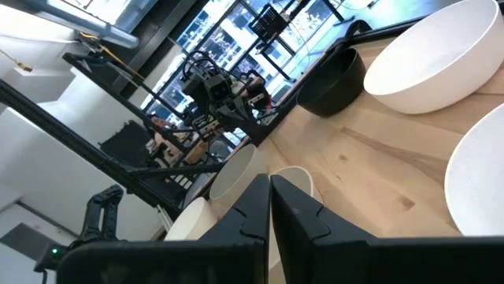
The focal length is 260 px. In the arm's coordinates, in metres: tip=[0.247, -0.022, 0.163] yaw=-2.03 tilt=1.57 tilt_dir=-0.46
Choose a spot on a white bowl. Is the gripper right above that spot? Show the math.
White bowl: pixel (442, 59)
Where the gripper would land: below the image
Offset right in the image ≈ 0.213 m
Offset up in the image ≈ 0.294 m
Image right, in the arm's axes = (cos(yaw), sin(yaw)) = (cos(-2.03), sin(-2.03)) = (-0.443, -0.896)
Image up, in the arm's axes = (-sin(yaw), cos(yaw)) = (0.896, -0.443)
Move = offset right × image right + offset up × image up = 0.213 × (-0.443, -0.896) + 0.294 × (0.896, -0.443) = (0.169, -0.321) m
Target = tip + move = (0.247, -0.022) + (0.169, -0.321) = (0.416, -0.343) m
Distance to move = √(0.169² + (-0.321)²) = 0.363 m
Lined up (within 0.02 m)? 0.363 ≥ 0.02, so no
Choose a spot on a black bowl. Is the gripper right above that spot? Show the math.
Black bowl: pixel (333, 87)
Where the gripper would land: below the image
Offset right in the image ≈ 0.086 m
Offset up in the image ≈ 0.385 m
Image right, in the arm's axes = (cos(yaw), sin(yaw)) = (cos(-2.03), sin(-2.03)) = (-0.443, -0.896)
Image up, in the arm's axes = (-sin(yaw), cos(yaw)) = (0.896, -0.443)
Move = offset right × image right + offset up × image up = 0.086 × (-0.443, -0.896) + 0.385 × (0.896, -0.443) = (0.307, -0.248) m
Target = tip + move = (0.247, -0.022) + (0.307, -0.248) = (0.554, -0.270) m
Distance to move = √(0.307² + (-0.248)²) = 0.395 m
Lined up (within 0.02 m)? 0.395 ≥ 0.02, so no
